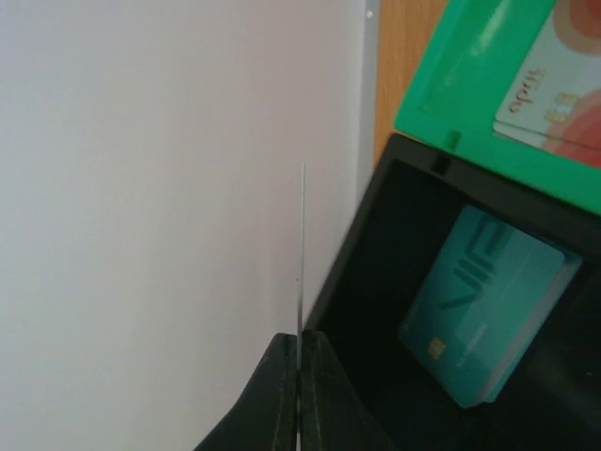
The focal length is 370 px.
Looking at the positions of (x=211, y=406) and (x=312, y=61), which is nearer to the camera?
(x=211, y=406)

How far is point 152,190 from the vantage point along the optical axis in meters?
0.229

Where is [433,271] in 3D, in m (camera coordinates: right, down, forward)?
(0.075, 0.027, 0.202)

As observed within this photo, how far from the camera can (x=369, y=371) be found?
0.601 feet

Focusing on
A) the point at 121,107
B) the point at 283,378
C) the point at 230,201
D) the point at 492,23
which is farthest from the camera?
the point at 230,201

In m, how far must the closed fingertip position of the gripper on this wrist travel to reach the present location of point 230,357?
0.169

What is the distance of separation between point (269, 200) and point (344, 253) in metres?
0.109

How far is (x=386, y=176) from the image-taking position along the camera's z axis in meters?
0.163

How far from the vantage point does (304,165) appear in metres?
0.293

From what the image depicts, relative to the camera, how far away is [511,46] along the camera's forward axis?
158 millimetres

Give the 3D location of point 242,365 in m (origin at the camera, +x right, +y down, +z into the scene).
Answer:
(-0.038, 0.098, 0.251)

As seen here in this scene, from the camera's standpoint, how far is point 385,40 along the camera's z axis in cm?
29.5

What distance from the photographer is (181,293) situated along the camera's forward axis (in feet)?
0.765

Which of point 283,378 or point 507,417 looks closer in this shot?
point 283,378

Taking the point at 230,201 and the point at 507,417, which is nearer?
the point at 507,417

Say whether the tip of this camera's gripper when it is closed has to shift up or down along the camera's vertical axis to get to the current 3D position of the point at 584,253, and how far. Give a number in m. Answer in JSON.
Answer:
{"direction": "up", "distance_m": 0.026}

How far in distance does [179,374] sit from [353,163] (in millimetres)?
211

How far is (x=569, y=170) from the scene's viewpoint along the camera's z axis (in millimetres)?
101

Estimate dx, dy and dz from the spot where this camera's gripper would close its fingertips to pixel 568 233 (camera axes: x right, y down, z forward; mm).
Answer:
(73, -31, 3)

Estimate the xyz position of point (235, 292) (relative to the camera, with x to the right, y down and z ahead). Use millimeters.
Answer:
(-43, 48, 253)

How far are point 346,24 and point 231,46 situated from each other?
0.124 meters

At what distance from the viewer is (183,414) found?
229 mm

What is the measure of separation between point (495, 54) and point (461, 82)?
1.9cm

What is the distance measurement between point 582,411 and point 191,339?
0.204 metres

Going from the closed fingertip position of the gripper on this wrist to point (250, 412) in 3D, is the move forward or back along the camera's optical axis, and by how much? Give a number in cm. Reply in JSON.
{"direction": "back", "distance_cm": 3.8}

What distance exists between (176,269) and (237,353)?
0.072 metres

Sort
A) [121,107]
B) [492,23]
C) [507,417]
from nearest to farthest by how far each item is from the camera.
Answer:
[492,23], [507,417], [121,107]
